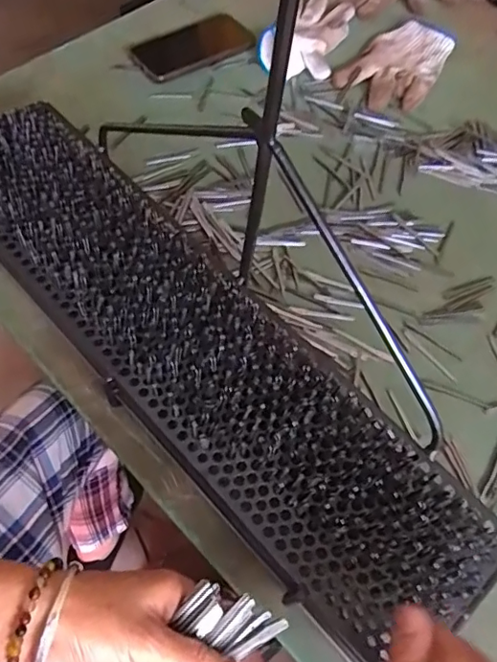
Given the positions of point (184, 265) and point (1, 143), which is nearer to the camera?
point (184, 265)

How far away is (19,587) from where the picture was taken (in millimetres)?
276

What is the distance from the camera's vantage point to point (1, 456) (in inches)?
20.60

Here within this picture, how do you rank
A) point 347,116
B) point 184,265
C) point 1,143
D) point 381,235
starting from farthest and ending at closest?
1. point 347,116
2. point 381,235
3. point 1,143
4. point 184,265

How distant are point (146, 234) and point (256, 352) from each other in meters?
0.150

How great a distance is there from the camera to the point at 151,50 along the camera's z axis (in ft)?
2.400

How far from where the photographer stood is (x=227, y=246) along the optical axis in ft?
1.906

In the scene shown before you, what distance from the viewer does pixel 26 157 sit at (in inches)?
20.05

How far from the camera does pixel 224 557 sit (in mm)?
421

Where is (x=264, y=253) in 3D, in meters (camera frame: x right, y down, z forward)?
(0.017, -0.083, 0.582)

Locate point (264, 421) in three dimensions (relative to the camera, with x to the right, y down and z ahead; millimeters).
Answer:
(12, 69, 414)

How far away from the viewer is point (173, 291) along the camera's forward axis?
45.5 cm

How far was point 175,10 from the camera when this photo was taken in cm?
79.6

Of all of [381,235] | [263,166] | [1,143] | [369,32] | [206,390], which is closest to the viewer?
[263,166]

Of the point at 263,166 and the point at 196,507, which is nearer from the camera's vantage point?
the point at 263,166

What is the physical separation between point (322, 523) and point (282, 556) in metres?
0.037

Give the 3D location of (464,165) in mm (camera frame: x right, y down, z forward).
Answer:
(262, -201, 680)

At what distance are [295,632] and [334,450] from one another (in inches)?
5.65

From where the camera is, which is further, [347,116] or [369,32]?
[369,32]

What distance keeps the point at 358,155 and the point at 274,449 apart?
16.65 inches

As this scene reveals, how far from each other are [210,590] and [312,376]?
0.183m

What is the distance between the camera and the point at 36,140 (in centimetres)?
52.3

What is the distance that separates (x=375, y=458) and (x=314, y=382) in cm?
7.2
